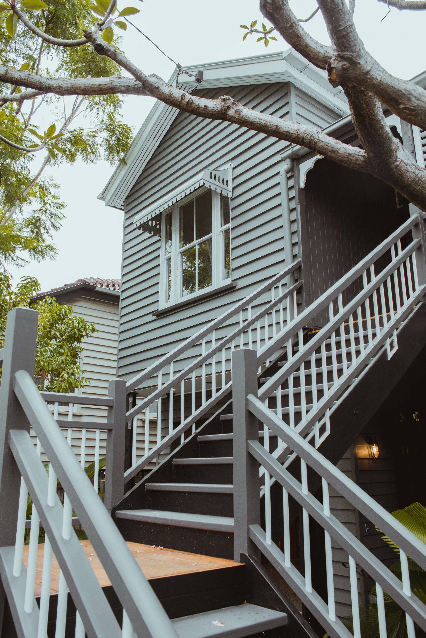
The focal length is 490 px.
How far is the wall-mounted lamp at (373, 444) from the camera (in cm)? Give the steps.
Opposite edges: (369, 434), (376, 458)
True size ≈ 30.4 cm
Apparent size = √((376 − 369)² + (458 − 434)²) = 25 px
Distance from the camera = focal length × true size ÷ apparent size = 490 × 30.4 ÷ 25 = 595.8 cm
